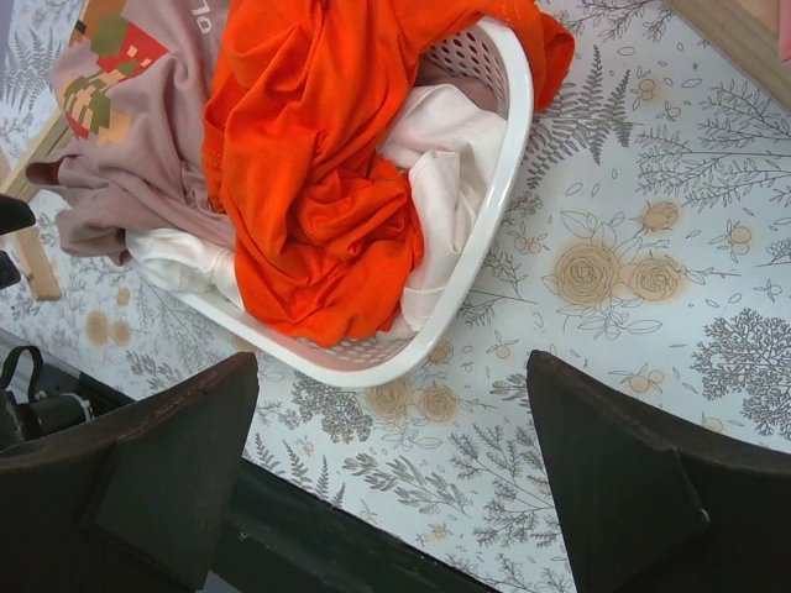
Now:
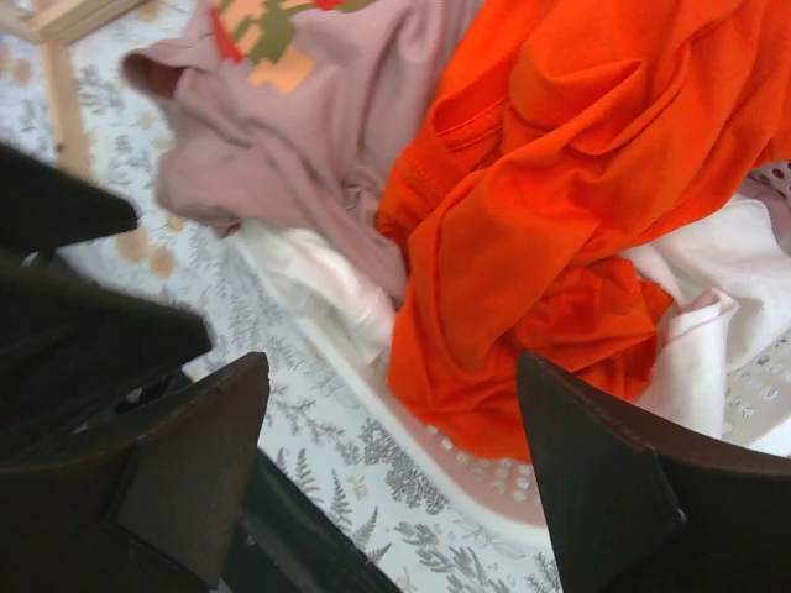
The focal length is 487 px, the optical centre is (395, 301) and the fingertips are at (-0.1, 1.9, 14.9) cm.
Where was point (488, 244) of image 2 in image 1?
[246, 169]
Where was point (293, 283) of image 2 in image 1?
[160, 264]
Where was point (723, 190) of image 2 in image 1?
[395, 80]
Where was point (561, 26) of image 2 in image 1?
[238, 24]
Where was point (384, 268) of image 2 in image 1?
[225, 234]
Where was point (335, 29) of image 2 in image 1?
[130, 88]
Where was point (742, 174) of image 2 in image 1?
[399, 65]
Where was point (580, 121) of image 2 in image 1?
[267, 72]
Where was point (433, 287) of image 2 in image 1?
[240, 220]
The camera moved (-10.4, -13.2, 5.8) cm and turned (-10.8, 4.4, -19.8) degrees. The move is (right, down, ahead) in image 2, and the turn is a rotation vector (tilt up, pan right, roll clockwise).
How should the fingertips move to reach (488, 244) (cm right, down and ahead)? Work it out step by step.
In image 1: (246, 169)
Lens distortion: small
Without the rotation = (246, 169) rotated by (10.8, -4.4, 19.8) degrees = (267, 5)
Parallax in y = 5 - 244 = -239 px
Pixels from centre = 5 - 301 = -296 px
Depth = (focal length * move down - pixels from centre * move ahead) / parallax = (487 * (-13.2) - (-296) * 5.8) / (-239) = (-6428.4 - (-1716.8)) / (-239) = -4711.6 / (-239) = 19.7 cm
Right of the camera = (x - centre x) * depth / focal length = (488 - 395) * 19.7 / 487 = 3.8 cm
Down from the camera = (y - centre y) * depth / focal length = (244 - 301) * 19.7 / 487 = -2.3 cm
Offset = (right, down, depth) - fingertips = (3.8, -2.3, 19.7) - (-0.1, 1.9, 14.9) = (3.9, -4.2, 4.8) cm
Would the fingertips close on that exact spot? no
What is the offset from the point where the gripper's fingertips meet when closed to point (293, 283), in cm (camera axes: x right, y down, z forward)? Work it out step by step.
In image 1: (160, 264)
Lens distortion: small
Without the rotation = (160, 264) rotated by (10.8, -4.4, 19.8) degrees = (145, 74)
Parallax in y = 74 - 283 = -209 px
Pixels from centre = 74 - 301 = -227 px
Depth = (focal length * move down - pixels from centre * move ahead) / parallax = (487 * (-13.2) - (-227) * 5.8) / (-209) = (-6428.4 - (-1316.6)) / (-209) = -5111.8 / (-209) = 24.5 cm
Right of the camera = (x - centre x) * depth / focal length = (293 - 395) * 24.5 / 487 = -5.1 cm
Down from the camera = (y - centre y) * depth / focal length = (283 - 301) * 24.5 / 487 = -0.9 cm
Offset = (right, down, depth) - fingertips = (-5.1, -0.9, 24.5) - (-0.1, 1.9, 14.9) = (-5.0, -2.8, 9.6) cm
Would the fingertips close on that exact spot? no
